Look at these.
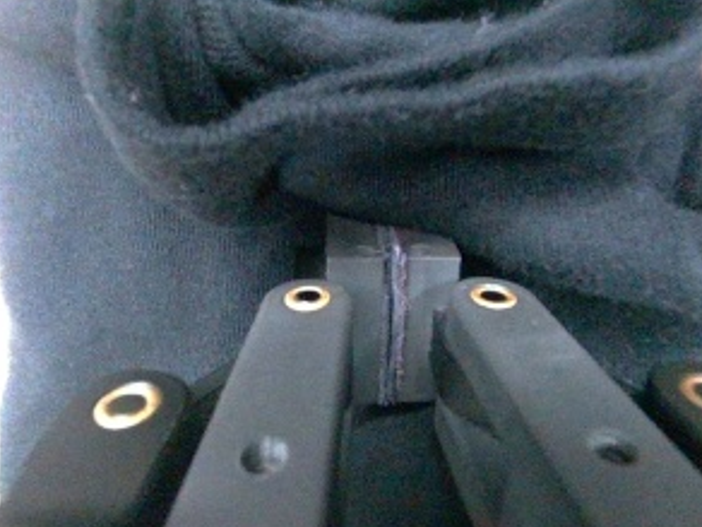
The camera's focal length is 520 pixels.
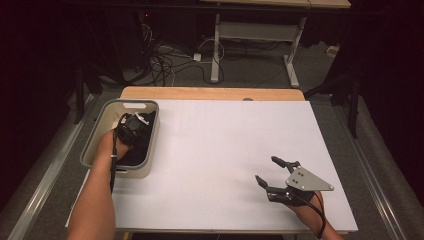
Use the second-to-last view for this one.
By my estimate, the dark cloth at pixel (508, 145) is 9.0 cm from the camera.
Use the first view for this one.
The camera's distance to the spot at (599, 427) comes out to 5.6 cm.
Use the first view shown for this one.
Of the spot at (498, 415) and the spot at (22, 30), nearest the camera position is the spot at (498, 415).
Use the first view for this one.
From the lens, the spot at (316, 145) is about 8.9 cm away.
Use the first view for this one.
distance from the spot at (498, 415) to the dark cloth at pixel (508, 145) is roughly 4.8 cm
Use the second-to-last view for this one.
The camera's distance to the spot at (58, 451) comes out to 5.4 cm.
